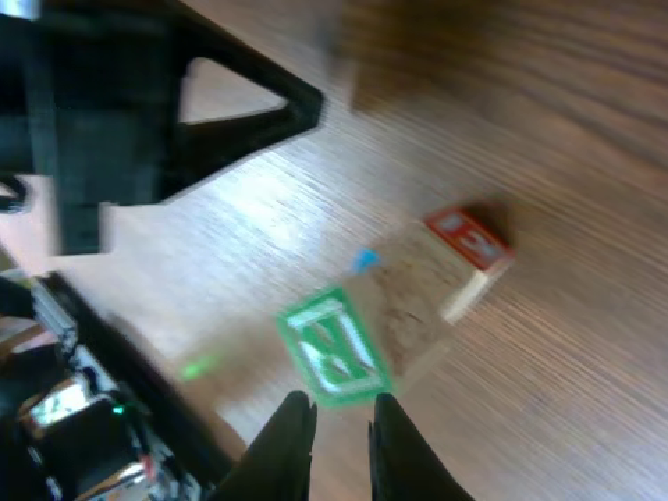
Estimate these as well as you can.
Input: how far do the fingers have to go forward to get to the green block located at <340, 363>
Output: 1.9 cm
